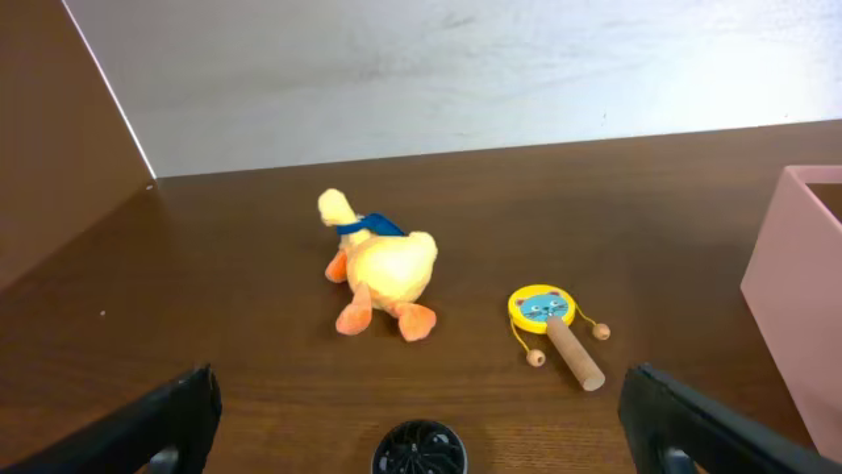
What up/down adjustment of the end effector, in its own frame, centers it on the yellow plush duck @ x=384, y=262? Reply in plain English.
The TCP, moving up or down in the end effector's frame to center on the yellow plush duck @ x=384, y=262, needs to go 9.3 cm down.

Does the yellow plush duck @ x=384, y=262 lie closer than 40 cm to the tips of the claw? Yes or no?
yes

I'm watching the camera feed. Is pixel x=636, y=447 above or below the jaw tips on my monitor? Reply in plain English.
Pixel x=636, y=447 appears below the jaw tips in the image.

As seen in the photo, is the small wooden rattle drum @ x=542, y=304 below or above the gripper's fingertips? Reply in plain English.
In the photo, the small wooden rattle drum @ x=542, y=304 is above the gripper's fingertips.

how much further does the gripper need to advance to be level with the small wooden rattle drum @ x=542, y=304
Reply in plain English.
Roughly 20.2 cm.

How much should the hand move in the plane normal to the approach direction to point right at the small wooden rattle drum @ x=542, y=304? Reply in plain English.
It's 9.2 cm to the right and 11.9 cm down in the gripper's frame.

